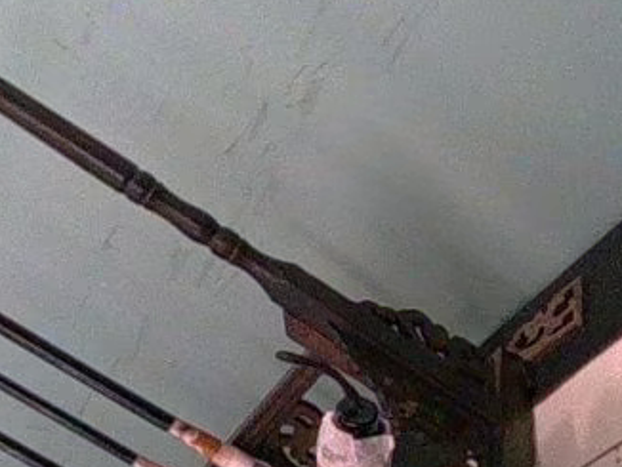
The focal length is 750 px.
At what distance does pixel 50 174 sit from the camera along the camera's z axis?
17.78 inches

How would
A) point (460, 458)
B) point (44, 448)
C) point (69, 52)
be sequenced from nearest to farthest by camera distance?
point (460, 458) → point (69, 52) → point (44, 448)

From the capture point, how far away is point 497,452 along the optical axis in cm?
30.5

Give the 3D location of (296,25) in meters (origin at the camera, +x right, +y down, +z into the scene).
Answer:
(-0.007, -0.099, 0.371)

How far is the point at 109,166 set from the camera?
11.79 inches

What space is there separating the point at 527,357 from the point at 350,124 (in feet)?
0.487

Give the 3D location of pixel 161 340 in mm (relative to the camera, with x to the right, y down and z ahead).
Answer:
(-102, 73, 508)

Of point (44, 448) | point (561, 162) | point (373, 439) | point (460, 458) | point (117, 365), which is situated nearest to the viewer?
point (373, 439)

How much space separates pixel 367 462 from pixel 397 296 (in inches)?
12.52

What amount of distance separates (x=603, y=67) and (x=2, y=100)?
25.8cm

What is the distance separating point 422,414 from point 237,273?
7.49 inches

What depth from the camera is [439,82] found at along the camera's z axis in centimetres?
37.1

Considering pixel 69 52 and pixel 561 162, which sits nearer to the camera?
pixel 561 162

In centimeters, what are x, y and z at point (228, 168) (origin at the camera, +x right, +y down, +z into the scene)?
(-4.6, -3.5, 42.3)

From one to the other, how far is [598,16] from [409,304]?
0.611 feet

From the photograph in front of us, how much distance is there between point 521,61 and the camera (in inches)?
14.03

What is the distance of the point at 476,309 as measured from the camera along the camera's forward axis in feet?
1.431

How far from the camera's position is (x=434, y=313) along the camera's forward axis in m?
0.444

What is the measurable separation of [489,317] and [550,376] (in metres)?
0.089

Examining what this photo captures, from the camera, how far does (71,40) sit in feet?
1.315

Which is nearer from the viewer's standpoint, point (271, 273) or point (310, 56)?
point (271, 273)

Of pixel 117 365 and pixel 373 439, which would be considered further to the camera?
pixel 117 365

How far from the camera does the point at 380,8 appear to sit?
14.10 inches
